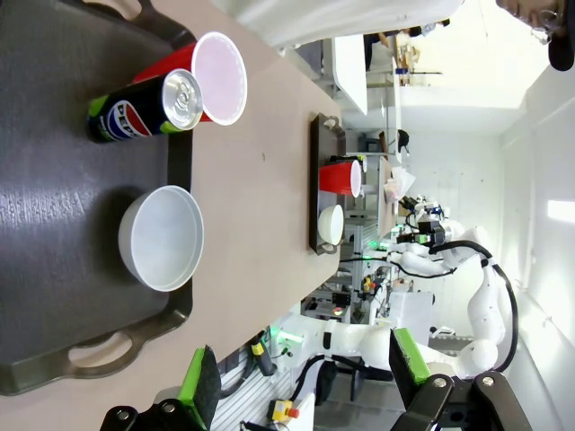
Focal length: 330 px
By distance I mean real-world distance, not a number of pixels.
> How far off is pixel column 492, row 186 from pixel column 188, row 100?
463.4 centimetres
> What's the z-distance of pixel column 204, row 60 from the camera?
30.9 centimetres
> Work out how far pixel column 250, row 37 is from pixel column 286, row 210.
38.0 centimetres
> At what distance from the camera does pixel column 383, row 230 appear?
249.6 centimetres
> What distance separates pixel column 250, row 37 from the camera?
53.9 centimetres
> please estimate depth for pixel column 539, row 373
211.4 centimetres
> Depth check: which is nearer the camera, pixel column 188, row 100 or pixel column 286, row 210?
Pixel column 188, row 100
